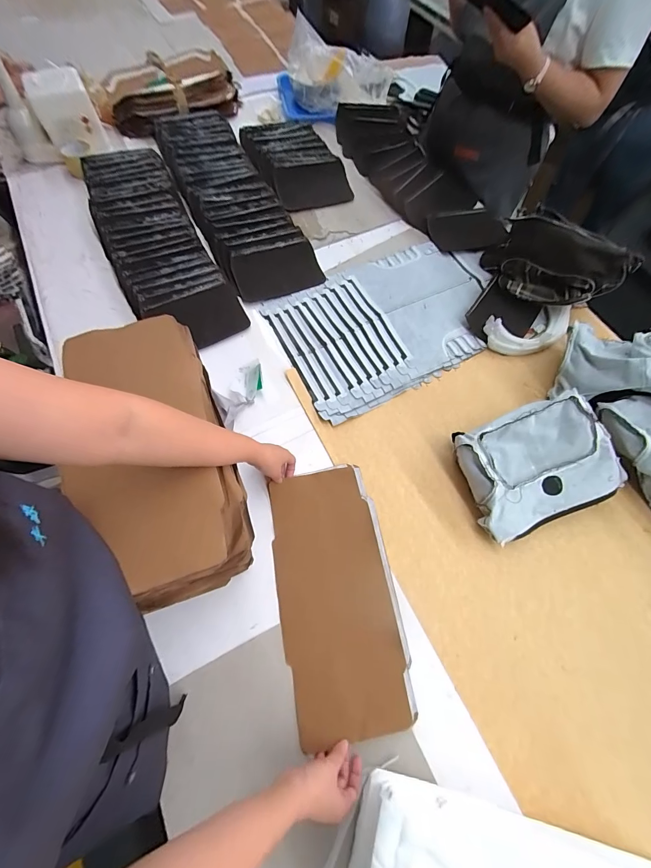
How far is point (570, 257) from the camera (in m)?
0.745
